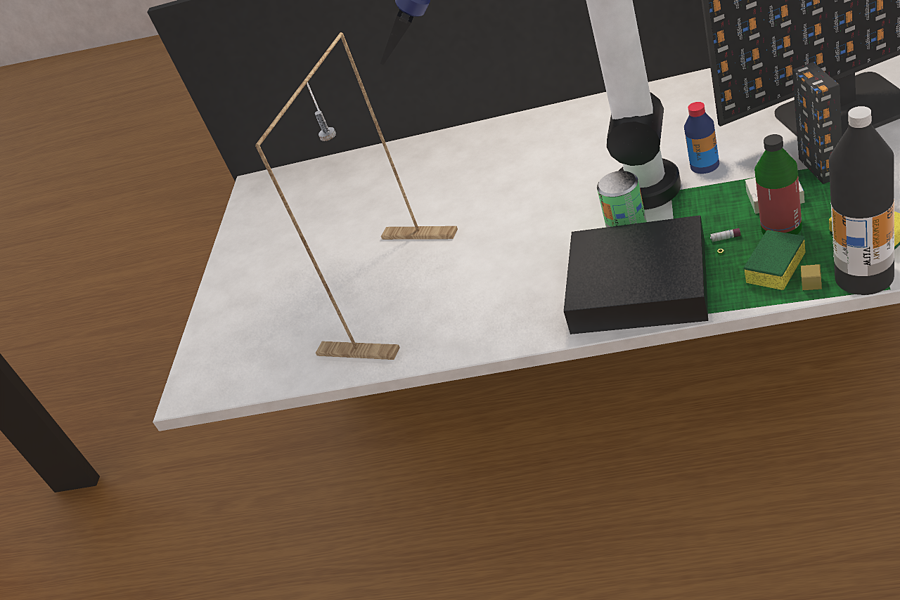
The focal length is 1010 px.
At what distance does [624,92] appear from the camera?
1.756 meters

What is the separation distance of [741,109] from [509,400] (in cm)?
107.2

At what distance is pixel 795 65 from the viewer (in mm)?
1848

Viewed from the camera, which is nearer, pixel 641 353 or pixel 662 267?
pixel 662 267

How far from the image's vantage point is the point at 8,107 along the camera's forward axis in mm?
5173

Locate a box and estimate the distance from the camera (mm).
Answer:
(816, 118), 1725 mm

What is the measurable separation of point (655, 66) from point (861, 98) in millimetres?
444

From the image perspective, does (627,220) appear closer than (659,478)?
Yes

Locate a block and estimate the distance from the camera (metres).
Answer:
(811, 277), 1.605 metres

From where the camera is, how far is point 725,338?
8.553 ft

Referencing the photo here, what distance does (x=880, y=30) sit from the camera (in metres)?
1.849

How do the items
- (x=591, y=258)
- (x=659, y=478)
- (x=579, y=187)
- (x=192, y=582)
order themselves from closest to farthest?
1. (x=591, y=258)
2. (x=579, y=187)
3. (x=659, y=478)
4. (x=192, y=582)

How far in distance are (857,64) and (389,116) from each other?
993mm

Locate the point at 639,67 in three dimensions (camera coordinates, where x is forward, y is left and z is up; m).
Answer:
(1.737, -0.326, 0.399)

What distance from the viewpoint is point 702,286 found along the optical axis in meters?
1.620

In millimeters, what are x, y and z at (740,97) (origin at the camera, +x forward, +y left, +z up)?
(1859, -534, 373)

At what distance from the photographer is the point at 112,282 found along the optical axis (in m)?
3.651

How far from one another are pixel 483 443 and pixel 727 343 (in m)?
0.676

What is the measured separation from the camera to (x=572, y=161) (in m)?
2.080
